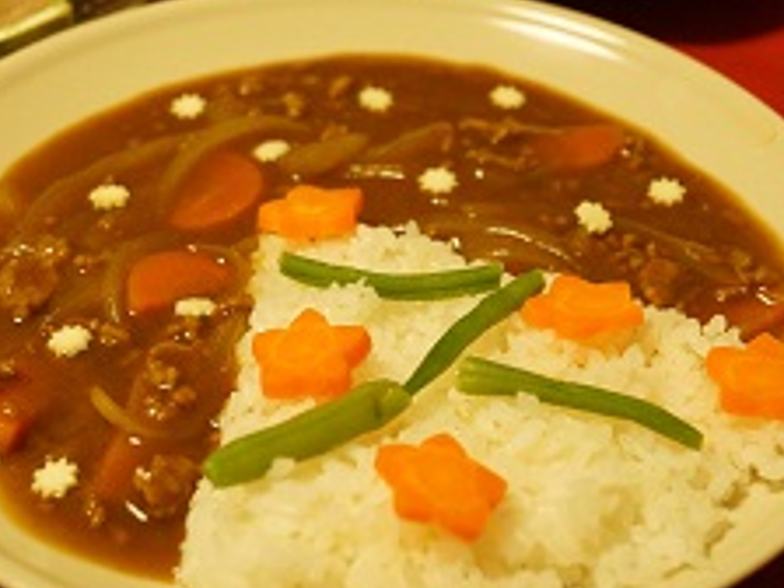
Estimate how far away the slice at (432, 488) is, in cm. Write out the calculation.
Edges: (380, 447), (491, 519)
Real span ≈ 2.6 cm
Apparent span = √((491 − 380)² + (519 − 447)²) = 132 px
Focal length ≈ 1590 px
Depth = focal length × real span ÷ apparent span = 1590 × 2.6 ÷ 132 = 31.3 cm
